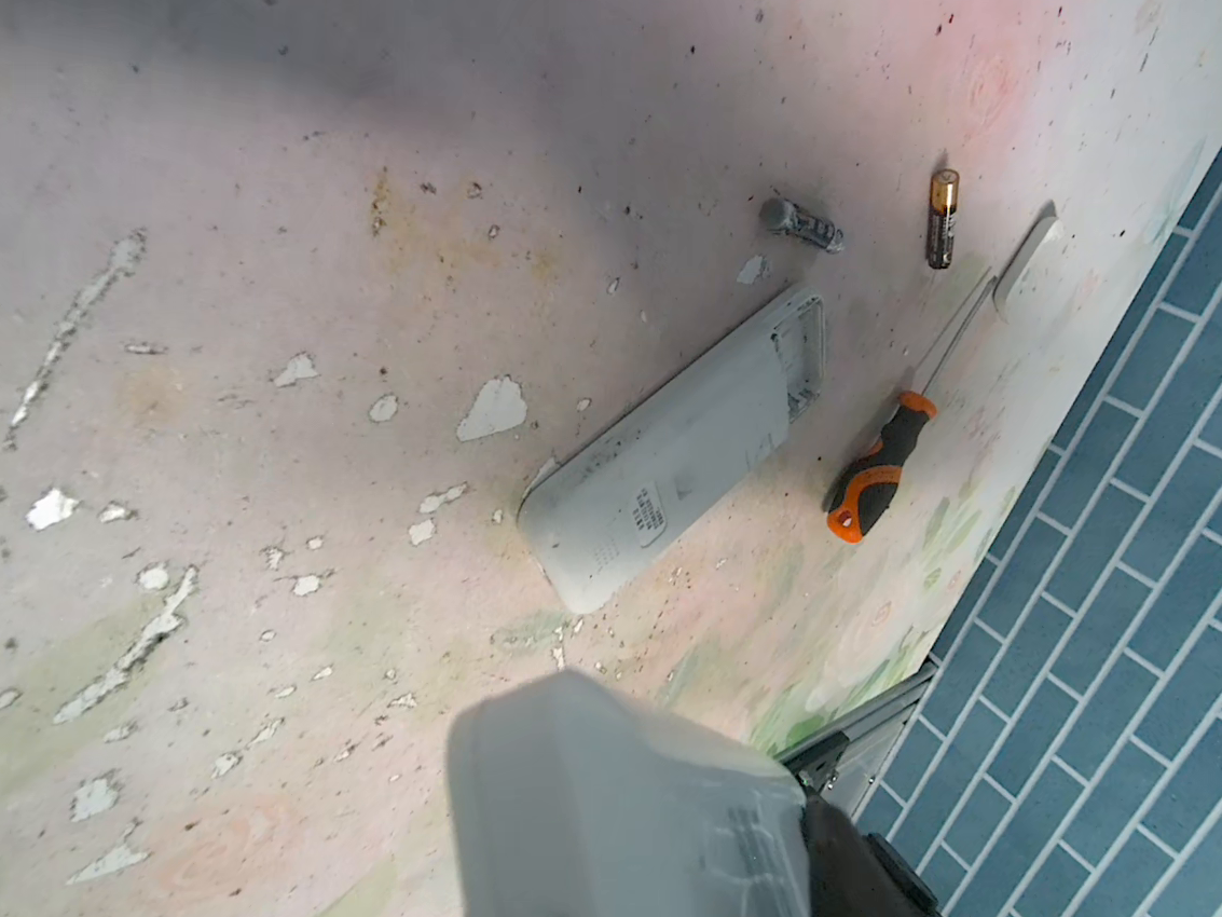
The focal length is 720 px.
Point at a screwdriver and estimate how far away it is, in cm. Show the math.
Pixel: (866, 487)
Endpoints: (836, 534), (996, 279)
Apparent span = √((996 - 836)² + (534 - 279)²) = 301 px
Real span ≈ 16.0 cm
Depth = focal length × real span / apparent span = 720 × 16.0 / 301 = 38.3 cm
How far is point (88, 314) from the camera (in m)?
0.128
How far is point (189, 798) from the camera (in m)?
0.190
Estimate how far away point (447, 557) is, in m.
0.214
